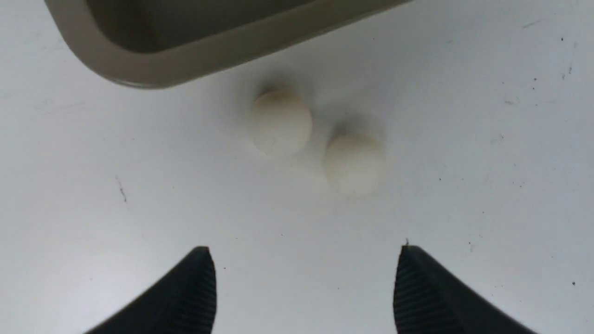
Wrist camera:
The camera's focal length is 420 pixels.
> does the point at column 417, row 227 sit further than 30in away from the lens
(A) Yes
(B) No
(B) No
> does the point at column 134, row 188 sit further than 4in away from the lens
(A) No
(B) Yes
(B) Yes
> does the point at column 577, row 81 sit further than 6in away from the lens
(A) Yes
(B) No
(A) Yes
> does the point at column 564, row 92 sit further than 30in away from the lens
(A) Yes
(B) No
(B) No
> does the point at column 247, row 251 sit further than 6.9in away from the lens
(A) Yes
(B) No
(A) Yes
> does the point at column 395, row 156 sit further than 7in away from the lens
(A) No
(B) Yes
(B) Yes
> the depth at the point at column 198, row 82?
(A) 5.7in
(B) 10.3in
(B) 10.3in
